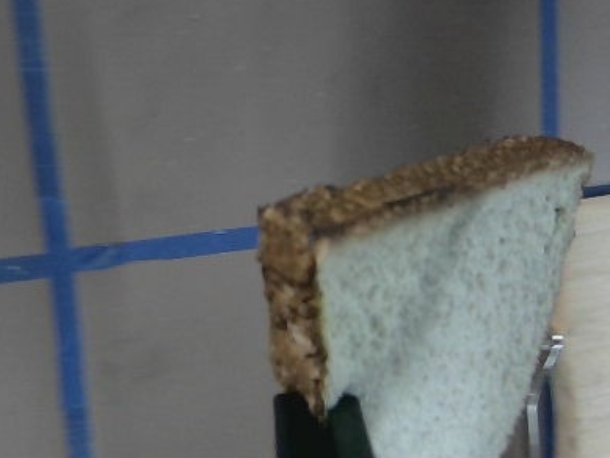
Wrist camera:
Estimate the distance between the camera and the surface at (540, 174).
The surface at (540, 174) sits 17.8 cm from the camera.

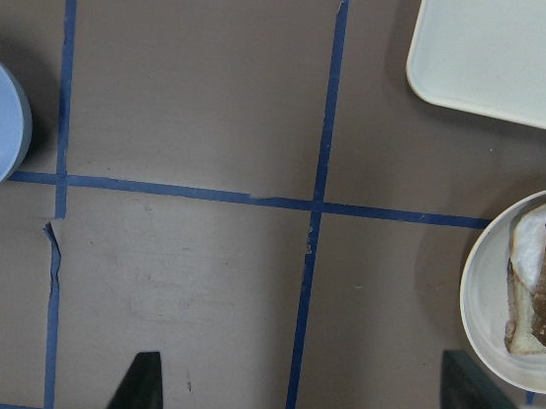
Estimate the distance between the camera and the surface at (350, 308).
The surface at (350, 308) sits 45.0 cm from the camera.

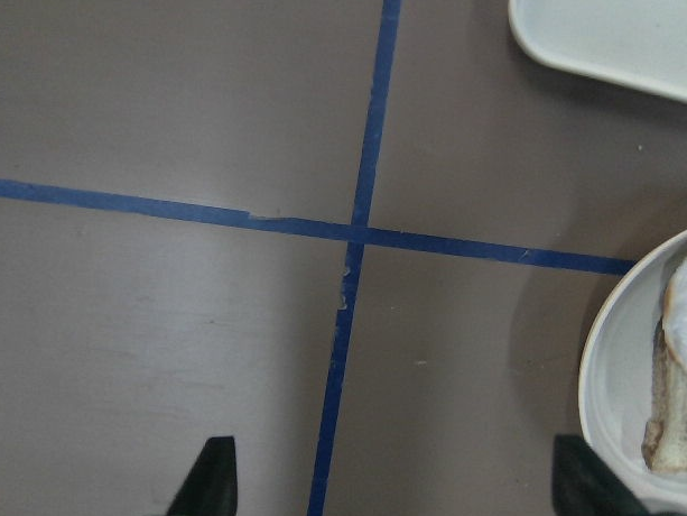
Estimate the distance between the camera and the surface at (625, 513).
The surface at (625, 513) sits 10.9 cm from the camera.

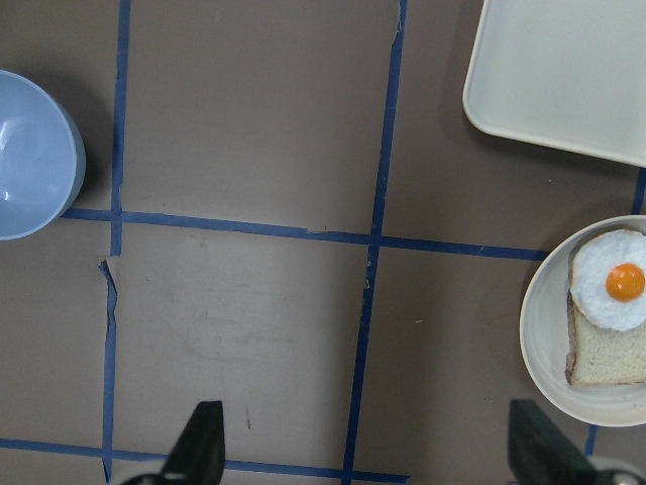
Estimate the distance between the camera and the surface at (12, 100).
The surface at (12, 100) sits 39.2 cm from the camera.

